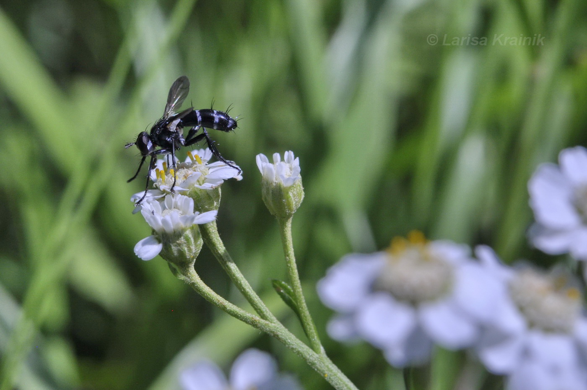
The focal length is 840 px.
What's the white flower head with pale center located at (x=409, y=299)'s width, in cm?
1.3 centimeters.
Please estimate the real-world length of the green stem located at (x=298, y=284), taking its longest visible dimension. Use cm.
1.1 centimeters.
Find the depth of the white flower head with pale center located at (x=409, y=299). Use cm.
6.0 centimeters.
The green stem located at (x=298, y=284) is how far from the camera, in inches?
2.6 inches.
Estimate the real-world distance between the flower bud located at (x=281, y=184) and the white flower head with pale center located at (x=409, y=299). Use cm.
1.5 centimeters.
